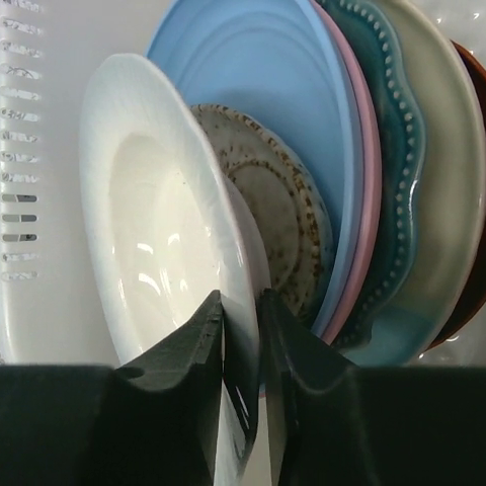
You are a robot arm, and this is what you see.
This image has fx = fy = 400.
If you want to line up with the pink plate @ (x=363, y=98), is it a left or a right move? Reply in plain English. -> The pink plate @ (x=363, y=98)? right.
how far is the blue plate @ (x=262, y=58) in front of gripper along the direction its pointing
Reply in plain English. -> Something like 9 cm.
How far is it, along the gripper's heading, from the fingertips to the pink plate @ (x=363, y=98)? Reply in plain English. -> Roughly 3 cm ahead of the tips.
